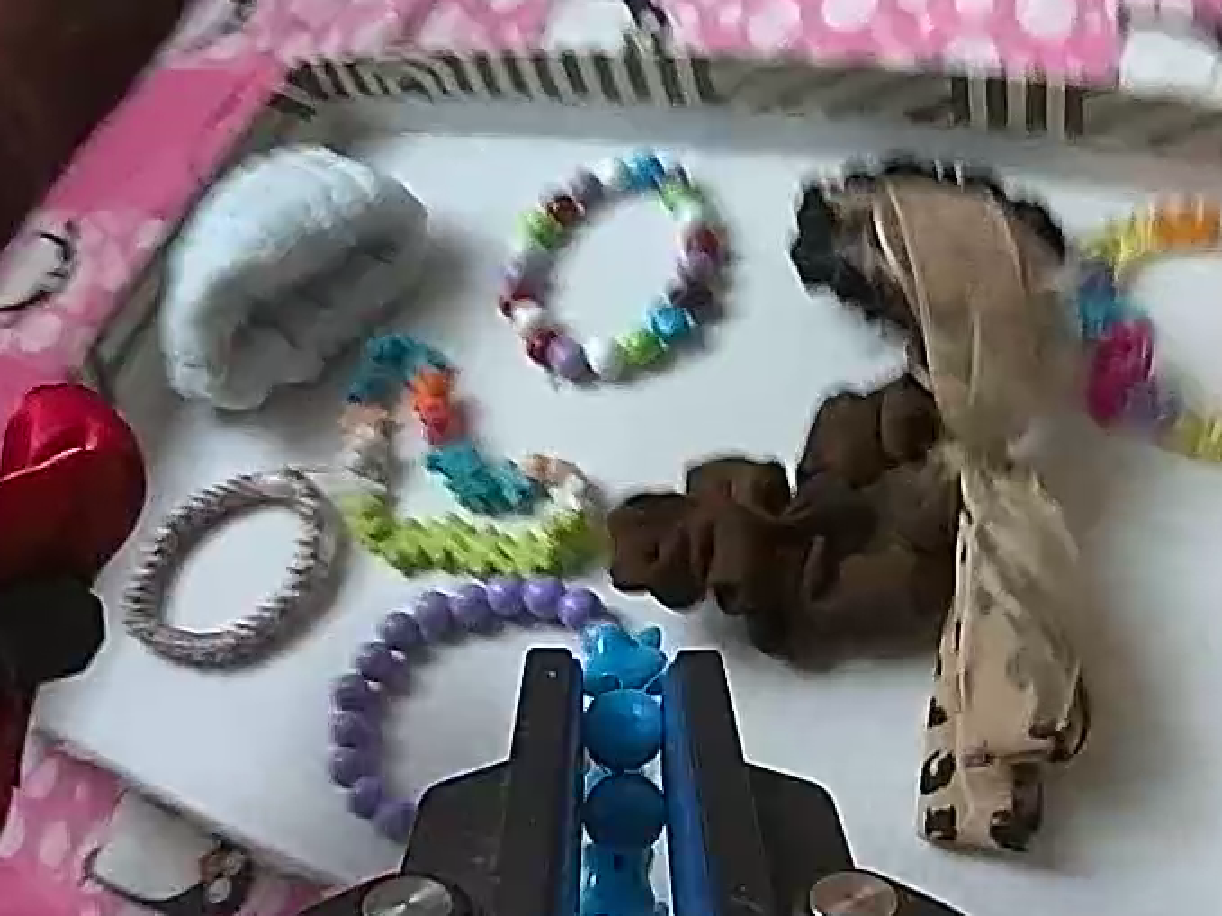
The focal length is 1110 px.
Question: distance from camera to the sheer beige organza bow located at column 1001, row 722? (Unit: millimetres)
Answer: 177 mm

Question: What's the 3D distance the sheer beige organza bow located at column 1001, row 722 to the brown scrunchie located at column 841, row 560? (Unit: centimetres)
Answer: 5.0 cm

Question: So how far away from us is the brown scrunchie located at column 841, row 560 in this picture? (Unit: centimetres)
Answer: 21.5 cm

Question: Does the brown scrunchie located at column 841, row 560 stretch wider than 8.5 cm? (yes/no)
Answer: no

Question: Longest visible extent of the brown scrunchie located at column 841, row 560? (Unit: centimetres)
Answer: 7.0 cm

